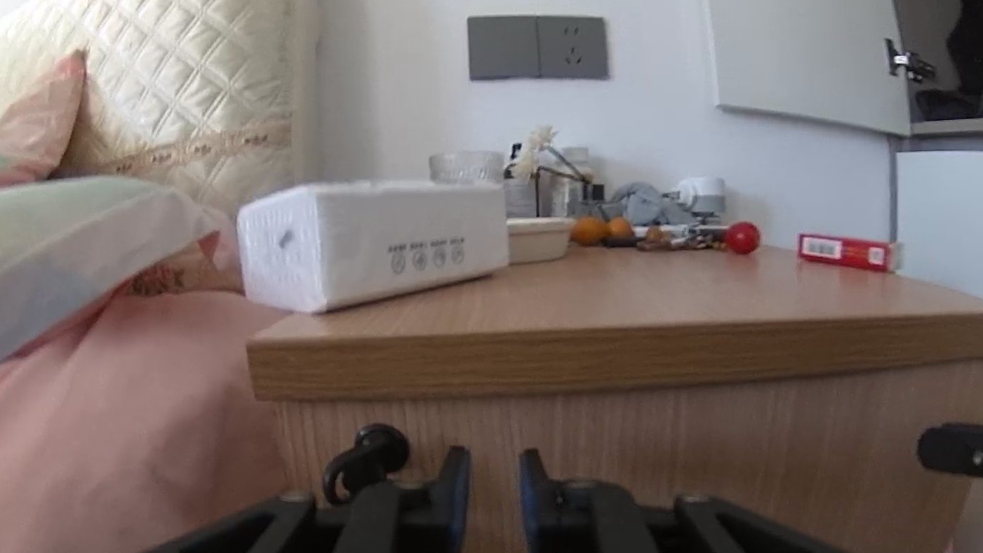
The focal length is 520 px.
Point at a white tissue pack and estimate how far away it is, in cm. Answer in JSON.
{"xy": [321, 247], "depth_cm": 21.4}
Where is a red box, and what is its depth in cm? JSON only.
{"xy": [816, 247], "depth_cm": 36.0}
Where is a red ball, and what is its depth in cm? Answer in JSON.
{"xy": [742, 238], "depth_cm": 40.6}
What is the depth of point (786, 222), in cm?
62.6
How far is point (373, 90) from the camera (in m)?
0.570
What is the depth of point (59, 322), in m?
0.224
